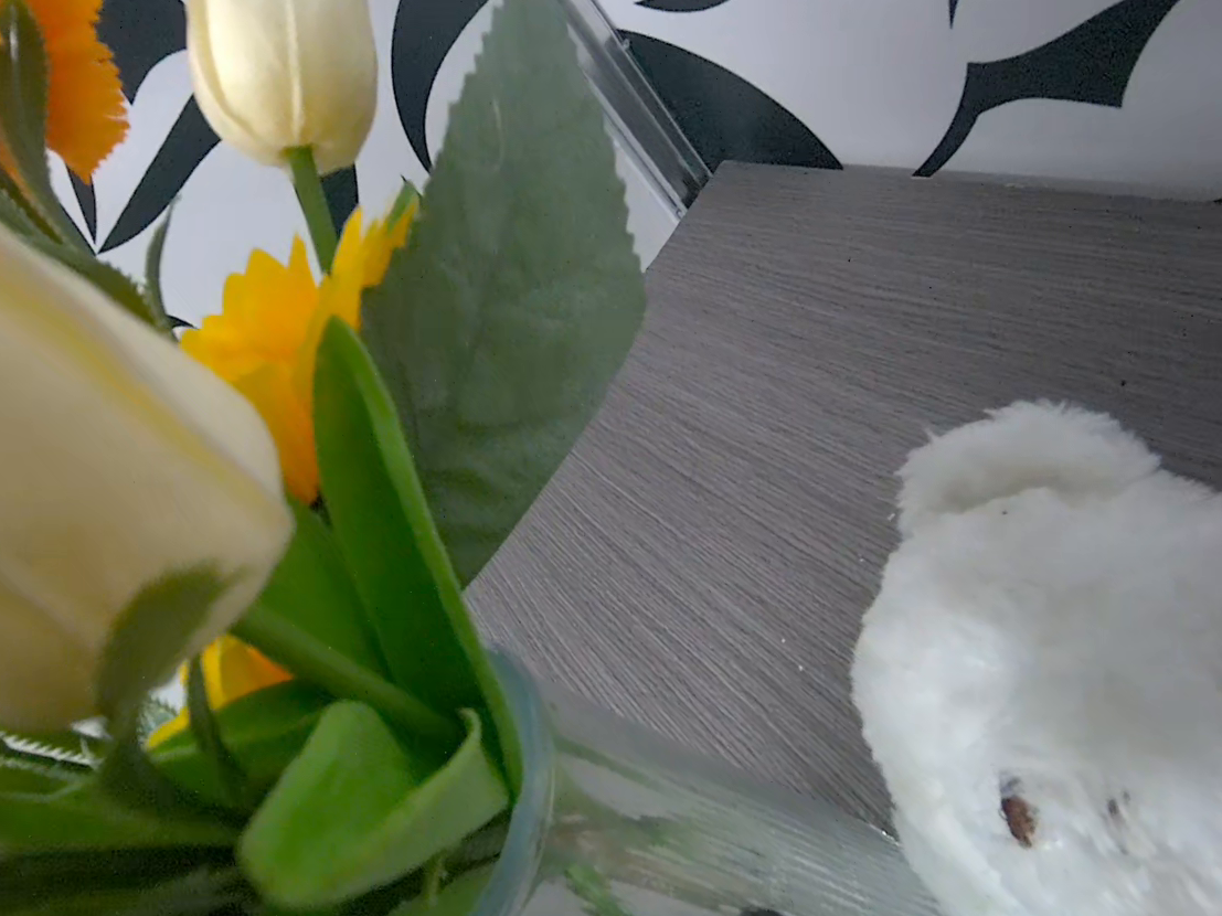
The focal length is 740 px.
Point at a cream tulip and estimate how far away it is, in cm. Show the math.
Location: (278, 6)
Edges: (187, 36), (367, 7)
Size in the image = √((367 − 187)² + (36 − 7)²) = 182 px
Real size ≈ 3.1 cm
Distance = focal length × real size ÷ size in the image = 740 × 3.1 ÷ 182 = 12.6 cm
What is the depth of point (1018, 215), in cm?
34.0
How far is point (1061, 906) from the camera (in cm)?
15.3
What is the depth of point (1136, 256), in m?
0.29
